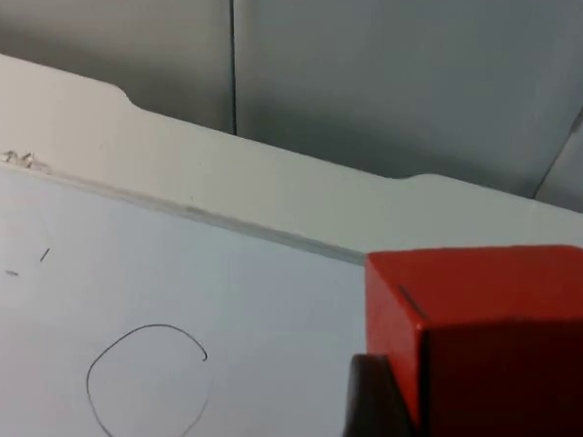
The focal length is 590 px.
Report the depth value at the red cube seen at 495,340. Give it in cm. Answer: The depth is 9.5 cm.
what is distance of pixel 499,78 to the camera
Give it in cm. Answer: About 65.0 cm from the camera.
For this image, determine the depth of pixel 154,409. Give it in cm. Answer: Approximately 50.3 cm.
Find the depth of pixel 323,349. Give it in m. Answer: About 0.553 m from the camera.
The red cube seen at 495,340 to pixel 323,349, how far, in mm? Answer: Just about 469 mm.
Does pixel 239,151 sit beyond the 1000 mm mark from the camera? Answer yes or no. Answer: No.
